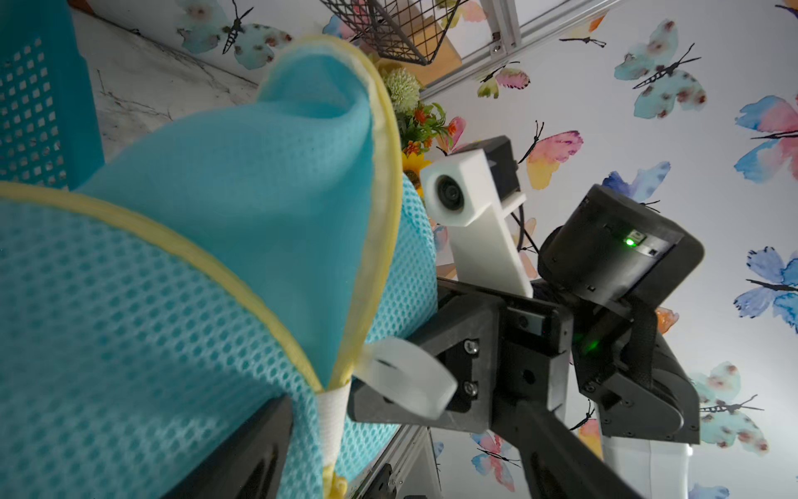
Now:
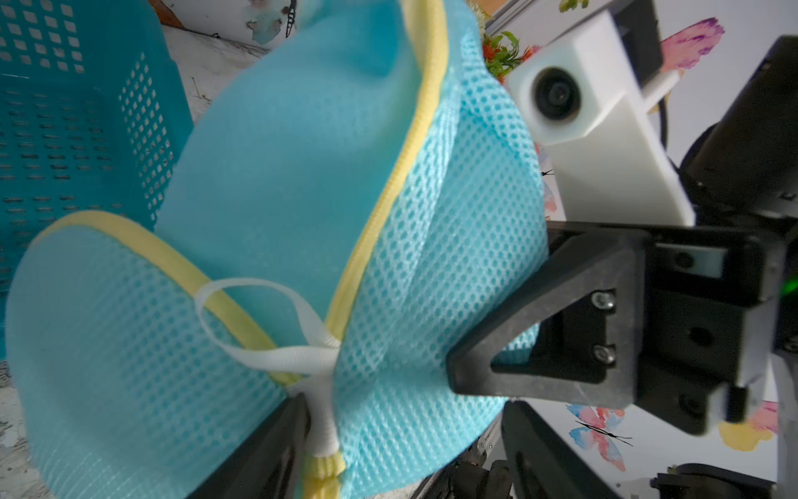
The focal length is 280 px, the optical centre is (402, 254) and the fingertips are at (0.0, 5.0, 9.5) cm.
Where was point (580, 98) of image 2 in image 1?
[464, 200]
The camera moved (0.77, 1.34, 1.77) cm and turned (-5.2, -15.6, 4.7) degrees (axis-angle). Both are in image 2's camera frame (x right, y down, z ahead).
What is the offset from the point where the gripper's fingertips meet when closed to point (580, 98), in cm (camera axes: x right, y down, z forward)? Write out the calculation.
Match in image 1: (464, 200)
Lens distortion: small, but non-square pixels can throw off triangulation
Depth ~ 9.0 cm
Right of the camera ~ 5.7 cm
Down from the camera ~ -4.7 cm
From the fingertips = (right, down, depth) - fingertips = (5.7, -4.7, 9.0) - (0.0, 5.0, 9.5) = (5.7, -9.7, -0.5) cm
Is that point where the fingertips would close? no
